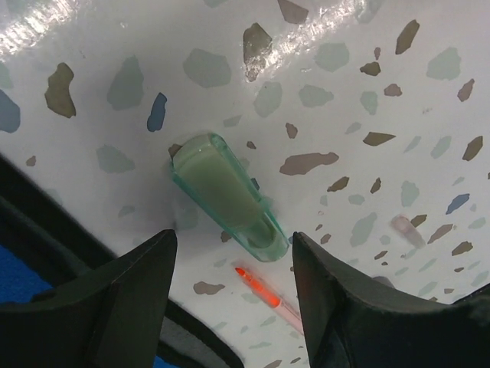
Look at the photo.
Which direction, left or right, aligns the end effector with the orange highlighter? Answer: Right, as far as I can tell.
